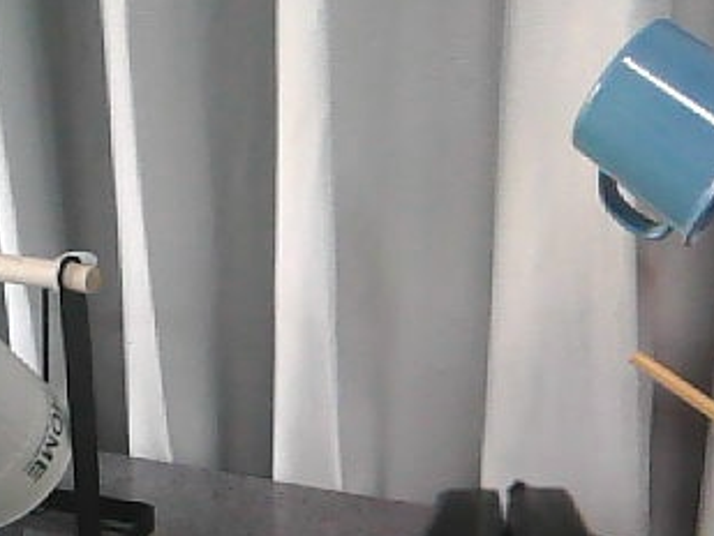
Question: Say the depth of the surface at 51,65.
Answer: 741 millimeters

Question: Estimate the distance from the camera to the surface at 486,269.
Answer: 668 millimeters

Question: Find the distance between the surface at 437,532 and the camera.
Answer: 101 millimeters

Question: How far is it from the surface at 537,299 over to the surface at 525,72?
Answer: 129 millimeters

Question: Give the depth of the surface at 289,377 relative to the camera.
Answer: 714 millimeters

